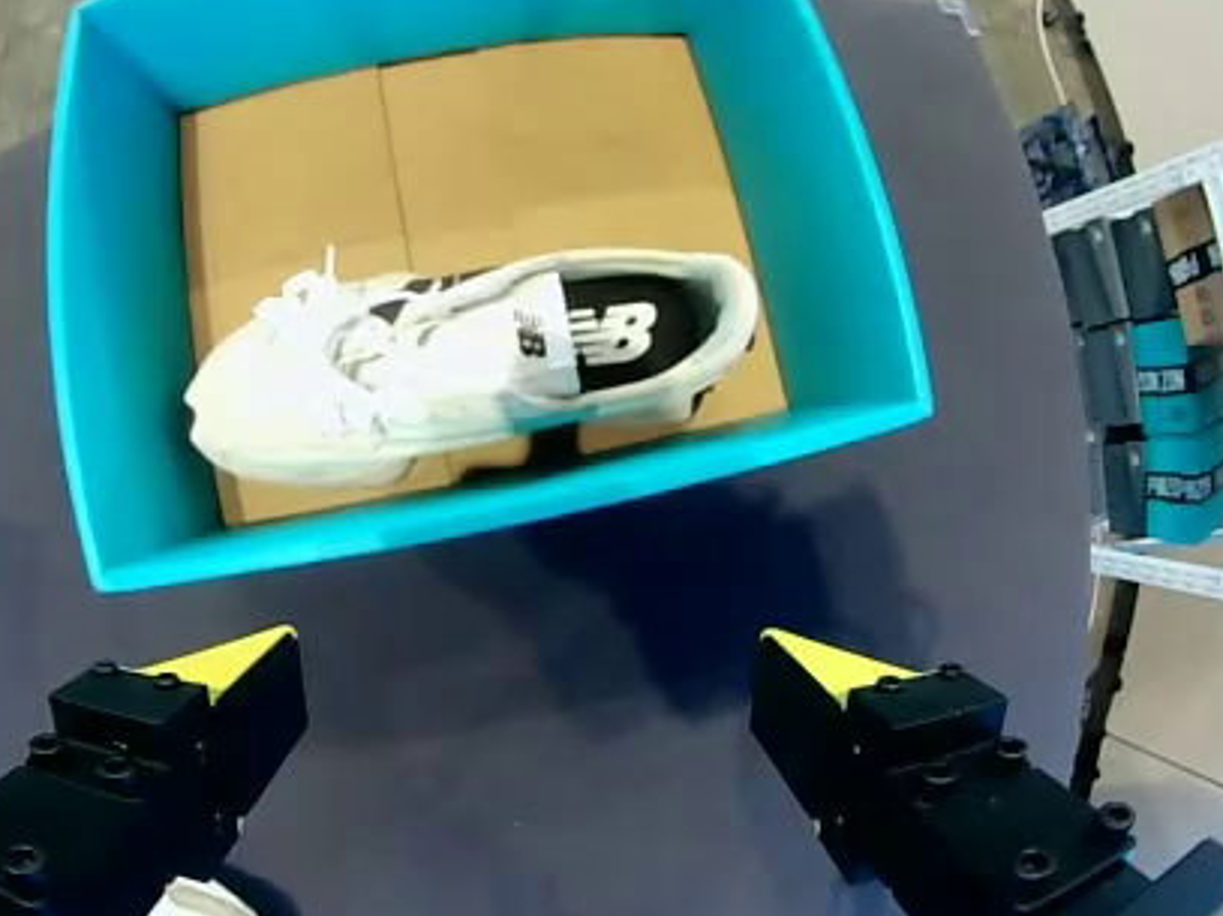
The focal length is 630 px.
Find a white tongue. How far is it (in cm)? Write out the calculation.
Location: (494, 346)
Endpoints: (431, 358), (570, 332)
Apparent size = √((570 - 431)² + (358 - 332)²) = 141 px
Actual size ≈ 6.0 cm
Depth = focal length × actual size / apparent size = 630 × 6.0 / 141 = 26.8 cm
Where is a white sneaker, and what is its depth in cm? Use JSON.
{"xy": [353, 379], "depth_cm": 27.6}
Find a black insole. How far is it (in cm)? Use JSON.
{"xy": [632, 319], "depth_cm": 32.0}
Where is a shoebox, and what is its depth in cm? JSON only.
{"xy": [434, 1], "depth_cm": 31.3}
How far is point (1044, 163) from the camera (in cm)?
101.3
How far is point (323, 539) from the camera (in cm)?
22.7
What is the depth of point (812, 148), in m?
0.278
